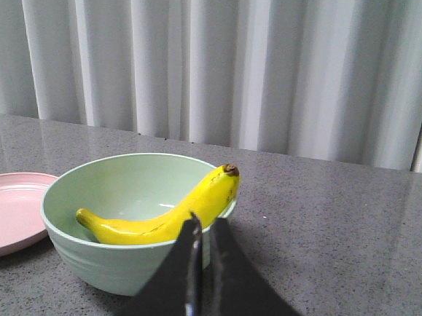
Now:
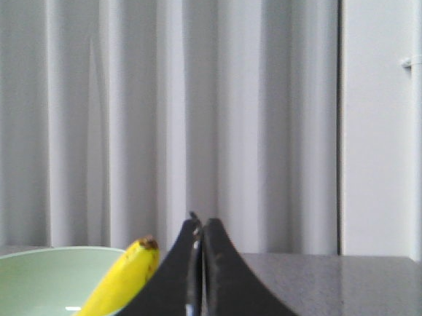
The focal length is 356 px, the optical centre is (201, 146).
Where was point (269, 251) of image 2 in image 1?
[339, 159]
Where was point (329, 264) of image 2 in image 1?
[398, 181]
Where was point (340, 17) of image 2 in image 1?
out of view
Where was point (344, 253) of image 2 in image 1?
[418, 170]
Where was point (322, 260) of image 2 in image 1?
[392, 175]
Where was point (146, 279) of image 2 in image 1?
[228, 200]
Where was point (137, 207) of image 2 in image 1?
[213, 105]
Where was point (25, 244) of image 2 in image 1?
[115, 126]
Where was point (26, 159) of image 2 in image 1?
[113, 49]
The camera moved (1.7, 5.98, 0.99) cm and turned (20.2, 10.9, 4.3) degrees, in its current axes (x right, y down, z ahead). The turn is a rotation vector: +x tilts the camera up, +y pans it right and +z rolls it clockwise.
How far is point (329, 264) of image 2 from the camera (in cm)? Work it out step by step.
Same point in image 1: (398, 181)
Lens distortion: small
With the camera's turn undone = (398, 181) rotated by (-20.2, -10.9, -4.3) degrees = (337, 296)
Shift in y = 296 - 264 = 32 px
Pixels from centre = 296 - 146 = 150 px
Depth = (focal length * move down - pixels from centre * move ahead) / shift = (356 * 5.98 - 150 * 0.99) / 32 = (2128.88 - 148.5) / 32 = 1980.38 / 32 = 61.9 cm
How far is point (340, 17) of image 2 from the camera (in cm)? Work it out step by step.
Same point in image 1: out of view, so can't triangulate
Estimated depth: about 67.0 cm
